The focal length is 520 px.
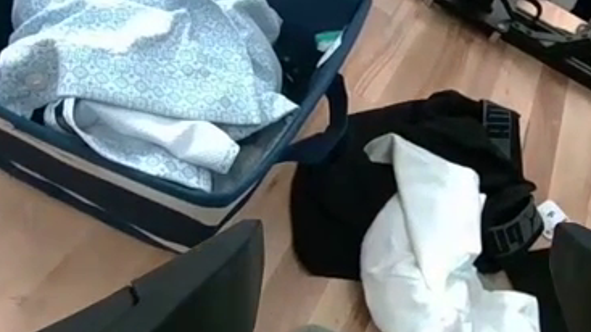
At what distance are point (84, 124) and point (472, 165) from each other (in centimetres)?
36.1

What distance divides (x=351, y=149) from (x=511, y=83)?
12.24 inches

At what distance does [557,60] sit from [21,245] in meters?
0.69

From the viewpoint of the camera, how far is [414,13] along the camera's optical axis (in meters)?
0.71

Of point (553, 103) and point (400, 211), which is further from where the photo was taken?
point (553, 103)

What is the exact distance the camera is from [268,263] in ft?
1.43

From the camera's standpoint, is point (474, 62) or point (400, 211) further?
point (474, 62)

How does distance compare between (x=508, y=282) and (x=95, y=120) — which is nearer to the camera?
(x=95, y=120)

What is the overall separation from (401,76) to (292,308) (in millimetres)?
329

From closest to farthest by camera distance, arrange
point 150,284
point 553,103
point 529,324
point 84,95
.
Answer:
point 150,284 → point 84,95 → point 529,324 → point 553,103

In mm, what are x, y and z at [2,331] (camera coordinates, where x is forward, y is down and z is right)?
(363, 108, -189)

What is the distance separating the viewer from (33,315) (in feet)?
1.22

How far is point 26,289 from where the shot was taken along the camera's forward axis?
0.38 meters

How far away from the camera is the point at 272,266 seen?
1.429 feet

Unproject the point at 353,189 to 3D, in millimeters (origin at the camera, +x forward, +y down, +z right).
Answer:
(469, 21, 53)

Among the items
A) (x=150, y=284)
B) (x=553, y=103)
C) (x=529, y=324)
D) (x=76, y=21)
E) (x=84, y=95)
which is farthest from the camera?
(x=553, y=103)

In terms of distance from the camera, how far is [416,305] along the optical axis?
398 millimetres

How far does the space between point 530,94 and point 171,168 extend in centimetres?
53.8

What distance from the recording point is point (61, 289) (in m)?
0.39

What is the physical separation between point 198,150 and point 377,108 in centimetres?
28.4

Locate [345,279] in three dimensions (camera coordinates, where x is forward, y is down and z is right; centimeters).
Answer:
(44.4, 9.7, 4.4)

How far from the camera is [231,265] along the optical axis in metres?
0.09

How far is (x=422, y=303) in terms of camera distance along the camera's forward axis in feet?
1.30
